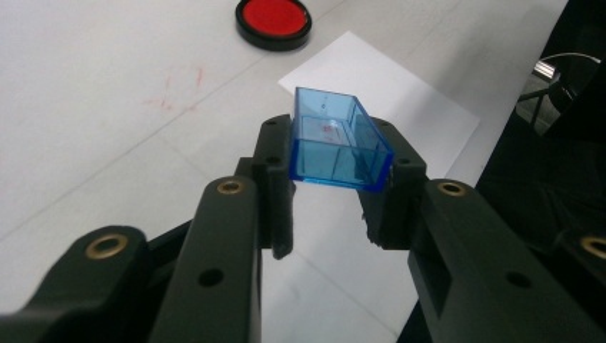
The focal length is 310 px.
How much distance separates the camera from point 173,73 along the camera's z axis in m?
0.241

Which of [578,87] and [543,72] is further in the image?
[543,72]

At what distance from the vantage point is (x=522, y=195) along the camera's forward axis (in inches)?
9.42

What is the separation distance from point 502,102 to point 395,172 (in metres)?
0.271

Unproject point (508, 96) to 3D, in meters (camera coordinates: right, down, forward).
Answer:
(0.197, -0.072, 0.296)

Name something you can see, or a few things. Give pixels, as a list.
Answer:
- clear blue cap (338, 143)

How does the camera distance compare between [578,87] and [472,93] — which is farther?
[578,87]

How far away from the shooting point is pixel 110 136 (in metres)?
0.205

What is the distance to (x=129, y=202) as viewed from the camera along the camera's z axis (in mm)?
186

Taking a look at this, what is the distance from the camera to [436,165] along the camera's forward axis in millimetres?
240

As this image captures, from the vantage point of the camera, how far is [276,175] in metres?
0.082

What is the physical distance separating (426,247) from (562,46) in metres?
1.032

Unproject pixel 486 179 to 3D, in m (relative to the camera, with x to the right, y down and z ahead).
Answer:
(0.149, 0.006, 0.251)

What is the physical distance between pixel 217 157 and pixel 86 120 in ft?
0.303

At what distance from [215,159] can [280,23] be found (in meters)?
0.143

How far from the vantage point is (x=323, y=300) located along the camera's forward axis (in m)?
0.177

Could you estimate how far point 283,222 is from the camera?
8.6 centimetres

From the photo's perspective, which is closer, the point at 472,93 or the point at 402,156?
the point at 402,156
